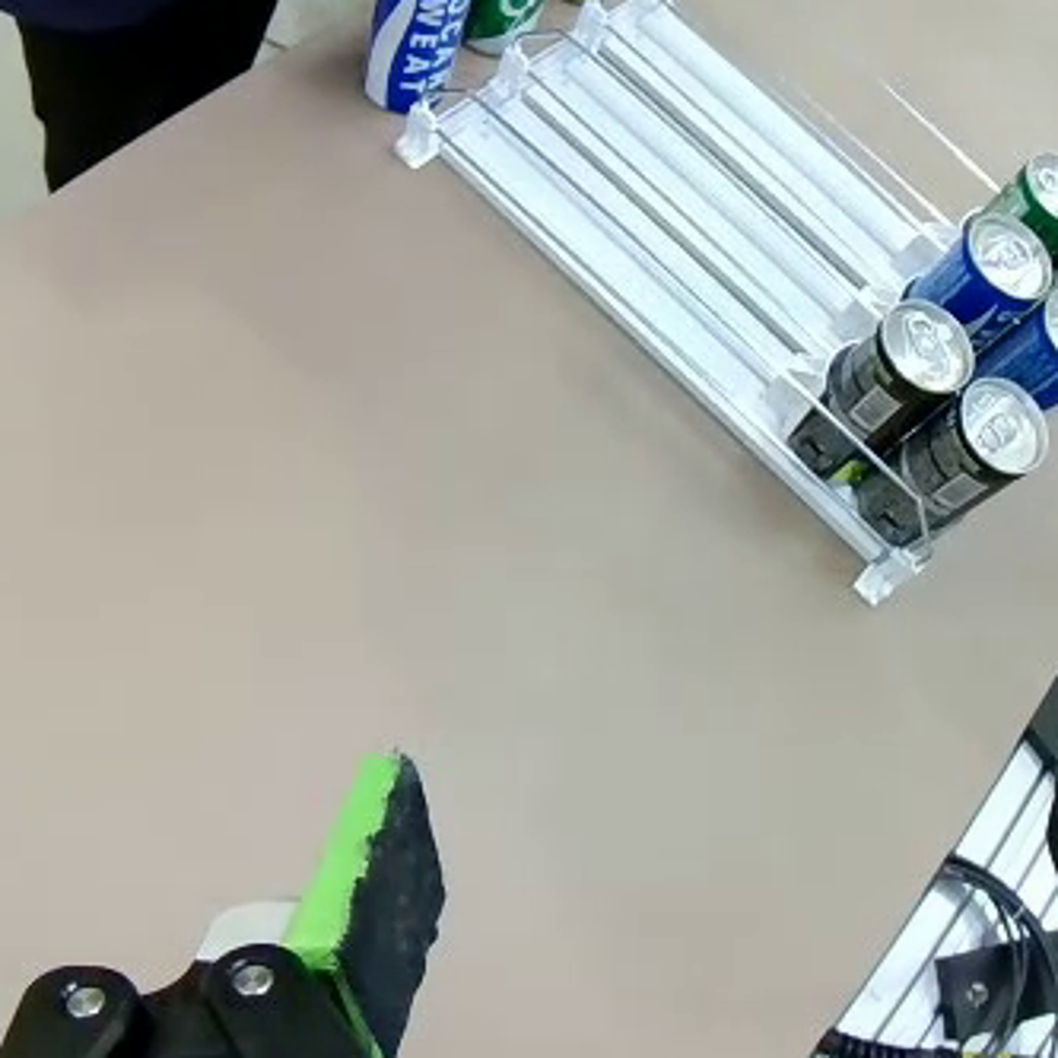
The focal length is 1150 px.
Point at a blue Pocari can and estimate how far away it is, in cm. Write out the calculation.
Position in the image: (992, 278)
Edges: (951, 247), (1024, 309)
Size in the image = sqrt((1024 - 951)^2 + (309 - 247)^2) = 96 px
Actual size: about 4.9 cm
Depth = focal length * actual size / size in the image = 1150 * 4.9 / 96 = 58.7 cm
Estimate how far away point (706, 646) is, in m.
0.586
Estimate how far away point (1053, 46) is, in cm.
91.3
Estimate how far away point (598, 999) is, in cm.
49.6
